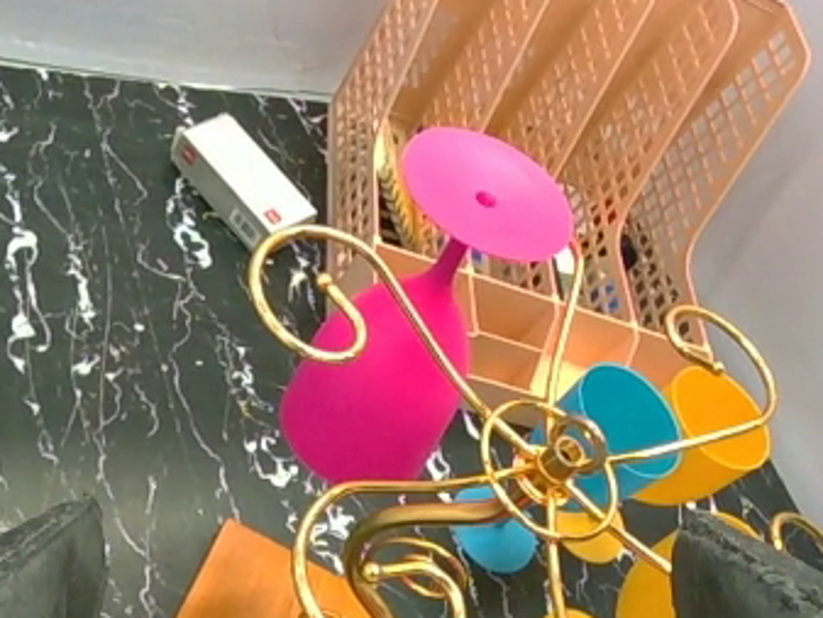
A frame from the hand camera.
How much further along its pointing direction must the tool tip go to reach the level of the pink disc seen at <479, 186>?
Approx. 236 millimetres.
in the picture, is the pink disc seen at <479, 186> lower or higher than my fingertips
Higher.
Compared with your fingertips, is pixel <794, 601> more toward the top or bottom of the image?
Bottom.
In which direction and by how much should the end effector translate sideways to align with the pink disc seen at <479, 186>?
Right: 34 millimetres.
